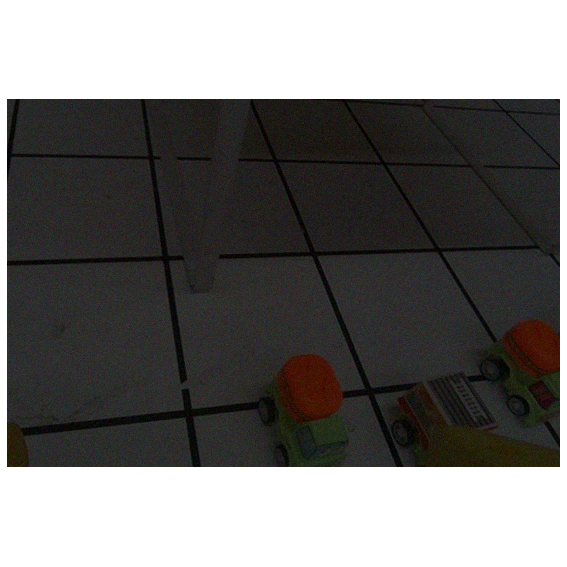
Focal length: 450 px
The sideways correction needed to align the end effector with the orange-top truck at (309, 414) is 4 cm right.
